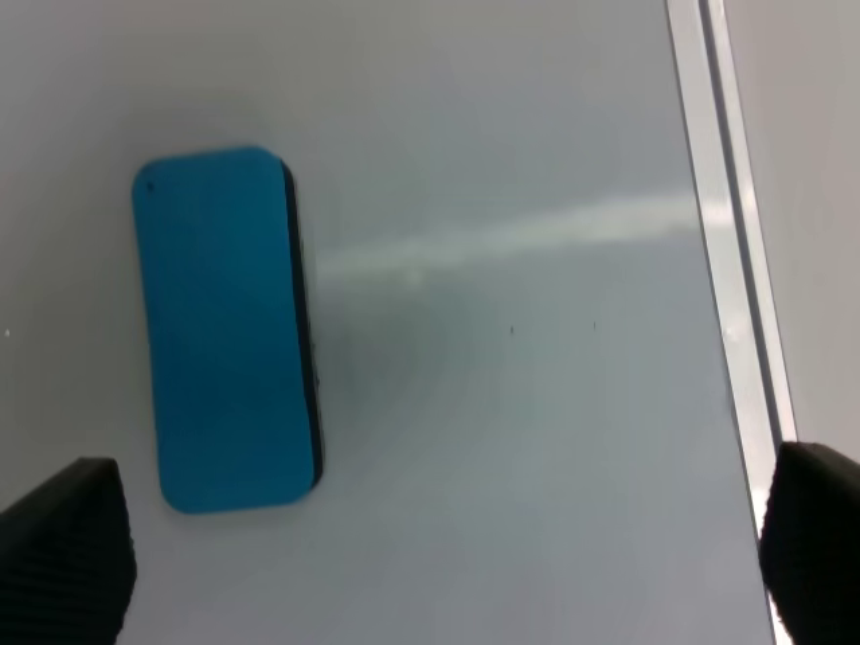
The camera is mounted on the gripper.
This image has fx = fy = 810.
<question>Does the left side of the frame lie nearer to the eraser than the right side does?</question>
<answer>yes</answer>
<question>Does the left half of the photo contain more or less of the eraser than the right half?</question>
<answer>more</answer>
